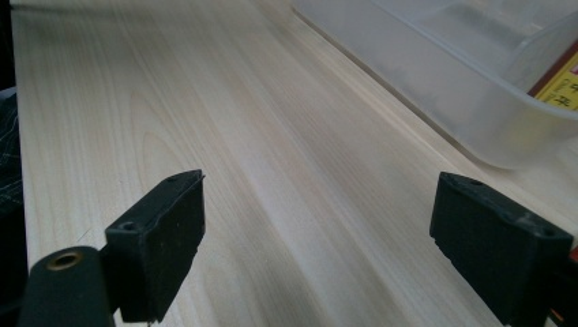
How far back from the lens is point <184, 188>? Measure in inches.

It's roughly 3.2 in from the lens.

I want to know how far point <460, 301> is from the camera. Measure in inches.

About 4.7 in from the camera.

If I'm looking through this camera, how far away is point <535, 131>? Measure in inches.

Roughly 4.8 in from the viewpoint.

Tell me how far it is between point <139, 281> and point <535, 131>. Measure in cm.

It's about 15.0 cm.

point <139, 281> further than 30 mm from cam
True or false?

True

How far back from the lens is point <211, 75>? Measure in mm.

205 mm.

